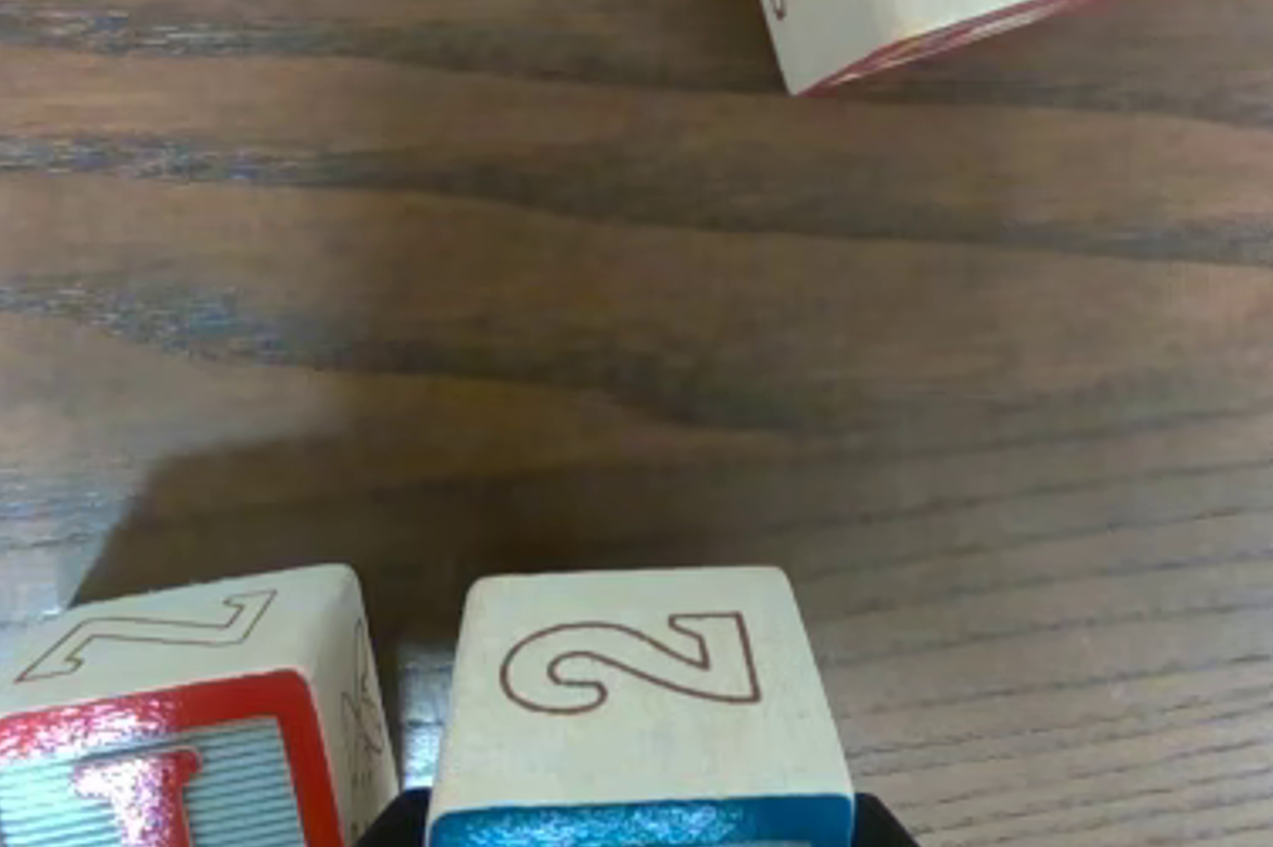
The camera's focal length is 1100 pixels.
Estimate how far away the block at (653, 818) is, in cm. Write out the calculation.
Real size: about 2.8 cm
Edges: (429, 822), (851, 816)
Apparent size = sqrt((851 - 429)^2 + (822 - 816)^2) = 422 px
Depth = focal length * real size / apparent size = 1100 * 2.8 / 422 = 7.3 cm
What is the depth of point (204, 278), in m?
0.106
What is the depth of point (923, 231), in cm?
11.4
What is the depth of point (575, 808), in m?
0.072
